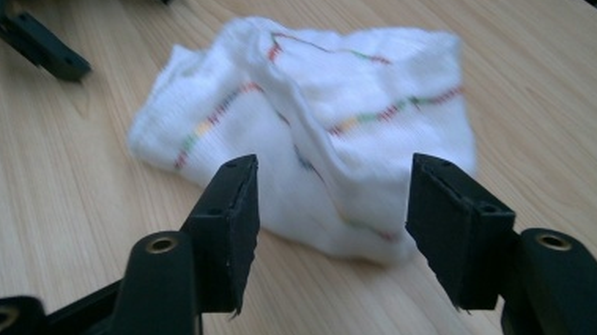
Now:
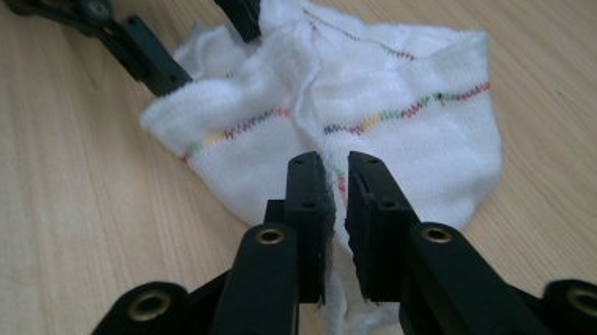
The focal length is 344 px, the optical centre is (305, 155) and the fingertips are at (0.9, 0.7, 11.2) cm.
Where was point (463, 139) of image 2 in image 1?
[439, 140]
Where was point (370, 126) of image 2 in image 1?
[349, 127]
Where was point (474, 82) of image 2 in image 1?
[449, 87]
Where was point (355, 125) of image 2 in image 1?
[334, 125]
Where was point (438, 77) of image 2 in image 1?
[413, 81]
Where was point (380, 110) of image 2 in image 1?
[358, 112]
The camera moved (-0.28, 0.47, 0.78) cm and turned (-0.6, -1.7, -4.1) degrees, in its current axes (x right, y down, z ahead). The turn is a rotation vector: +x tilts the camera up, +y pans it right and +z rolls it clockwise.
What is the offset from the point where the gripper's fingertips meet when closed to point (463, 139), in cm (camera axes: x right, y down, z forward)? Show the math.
In image 1: (439, 140)
Lens distortion: small, but the shift is too small to rely on once the turn is undone
Estimated depth ≈ 19.1 cm
Right of the camera = (x − centre x) × depth / focal length = (463 − 305) × 19.1 / 344 = 8.8 cm
Down from the camera = (y − centre y) × depth / focal length = (139 − 155) × 19.1 / 344 = -0.9 cm
From the fingertips = (right, down, depth) − fingertips = (8.8, -0.9, 19.1) − (0.9, 0.7, 11.2) = (7.9, -1.6, 7.9) cm
Would closing now pinch that exact spot? no
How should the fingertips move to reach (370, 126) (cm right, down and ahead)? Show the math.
In image 1: (349, 127)
Lens distortion: small
Without the rotation = (349, 127) rotated by (0.6, 1.7, 4.1) degrees = (361, 127)
Shift in x = 361 − 370 = -9 px, too small to triangulate
Estimated depth ≈ 18.8 cm
Right of the camera = (x − centre x) × depth / focal length = (370 − 305) × 18.8 / 344 = 3.6 cm
Down from the camera = (y − centre y) × depth / focal length = (126 − 155) × 18.8 / 344 = -1.6 cm
From the fingertips = (right, down, depth) − fingertips = (3.6, -1.6, 18.8) − (0.9, 0.7, 11.2) = (2.7, -2.3, 7.6) cm
Would closing now pinch that exact spot? no
